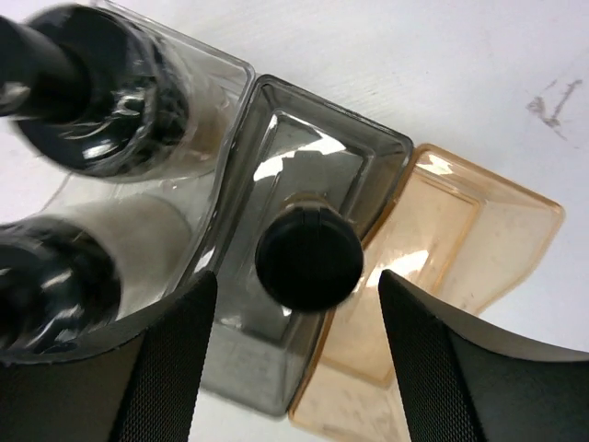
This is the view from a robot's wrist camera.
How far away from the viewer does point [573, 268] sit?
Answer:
I'd say 245 mm.
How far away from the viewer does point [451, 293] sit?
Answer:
I'd say 233 mm.
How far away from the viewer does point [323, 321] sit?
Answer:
I'd say 199 mm.
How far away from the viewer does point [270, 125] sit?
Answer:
I'd say 229 mm.
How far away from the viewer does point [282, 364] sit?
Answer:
I'd say 233 mm.
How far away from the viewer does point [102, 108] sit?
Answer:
I'd say 114 mm.
